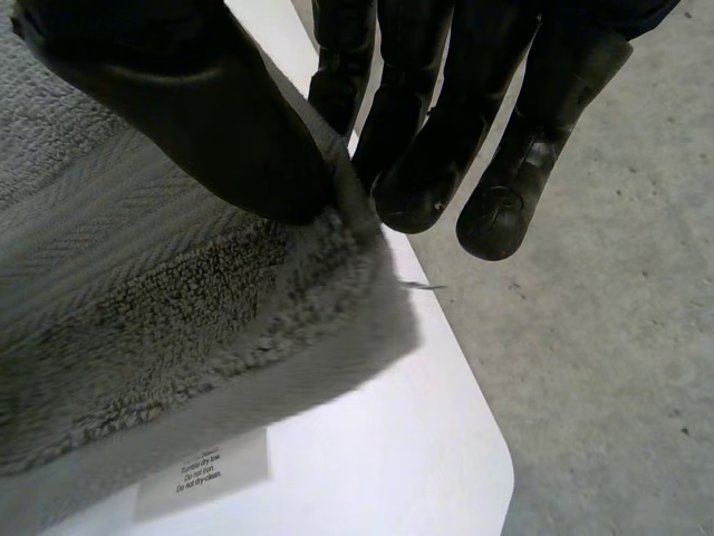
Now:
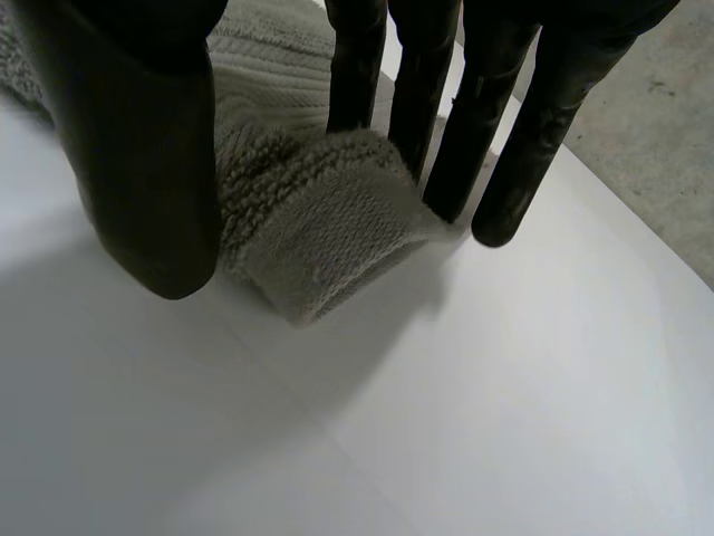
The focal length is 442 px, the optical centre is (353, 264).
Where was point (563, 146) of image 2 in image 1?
[437, 304]
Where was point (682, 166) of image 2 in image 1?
[517, 356]
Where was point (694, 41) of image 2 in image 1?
[546, 265]
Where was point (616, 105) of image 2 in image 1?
[483, 288]
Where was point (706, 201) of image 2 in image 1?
[528, 390]
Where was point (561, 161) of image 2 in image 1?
[423, 320]
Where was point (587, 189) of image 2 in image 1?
[434, 351]
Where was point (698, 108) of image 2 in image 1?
[538, 316]
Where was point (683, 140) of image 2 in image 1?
[523, 335]
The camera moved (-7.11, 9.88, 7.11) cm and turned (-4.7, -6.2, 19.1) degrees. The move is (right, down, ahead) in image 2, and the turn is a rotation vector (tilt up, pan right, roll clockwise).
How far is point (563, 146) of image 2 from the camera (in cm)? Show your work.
Same point in image 1: (437, 304)
Lens distortion: small
Corrected for the turn = (437, 304) rotated by (4.7, 6.2, -19.1) degrees = (490, 230)
Parallax in y = 230 - 146 = 84 px
Pixels from centre = 230 - 264 = -34 px
Depth = (focal length * move down - pixels from centre * move ahead) / parallax = (442 * 9.88 - (-34) * 7.11) / 84 = (4366.96 - (-241.74)) / 84 = 4608.7 / 84 = 54.9 cm
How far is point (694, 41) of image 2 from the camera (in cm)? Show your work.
Same point in image 1: (546, 265)
Lens distortion: small
Corrected for the turn = (546, 265) rotated by (4.7, 6.2, -19.1) degrees = (590, 153)
Parallax in y = 153 - 41 = 112 px
Pixels from centre = 153 - 264 = -111 px
Depth = (focal length * move down - pixels from centre * move ahead) / parallax = (442 * 9.88 - (-111) * 7.11) / 112 = (4366.96 - (-789.21)) / 112 = 5156.17 / 112 = 46.0 cm
